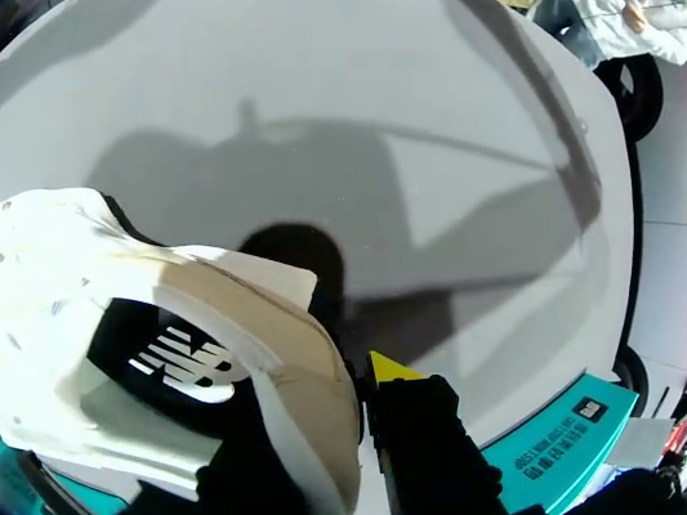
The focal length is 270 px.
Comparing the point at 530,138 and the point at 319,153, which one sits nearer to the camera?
the point at 319,153

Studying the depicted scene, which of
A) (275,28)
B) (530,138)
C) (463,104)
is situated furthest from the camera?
(530,138)

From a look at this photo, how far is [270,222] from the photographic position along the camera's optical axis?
0.550 feet

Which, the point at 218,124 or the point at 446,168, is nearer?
the point at 218,124

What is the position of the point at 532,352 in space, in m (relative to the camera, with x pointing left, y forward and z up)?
(-0.227, 0.257, -0.116)

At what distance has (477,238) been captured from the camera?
0.21 metres

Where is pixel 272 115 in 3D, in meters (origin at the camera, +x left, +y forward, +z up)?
(0.048, 0.160, 0.094)

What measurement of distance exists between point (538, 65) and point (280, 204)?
38.1 centimetres

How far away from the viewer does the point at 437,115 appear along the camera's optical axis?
0.630ft

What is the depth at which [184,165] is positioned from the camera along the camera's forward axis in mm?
148

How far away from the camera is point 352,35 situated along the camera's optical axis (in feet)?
0.54

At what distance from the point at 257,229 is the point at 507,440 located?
1.279ft

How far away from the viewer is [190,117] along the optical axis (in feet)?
0.47

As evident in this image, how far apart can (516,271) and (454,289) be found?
0.08 meters

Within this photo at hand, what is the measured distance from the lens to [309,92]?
16.4 cm

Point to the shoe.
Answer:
(150, 334)

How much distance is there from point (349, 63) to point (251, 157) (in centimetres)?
10.4

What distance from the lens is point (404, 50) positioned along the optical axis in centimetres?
17.8
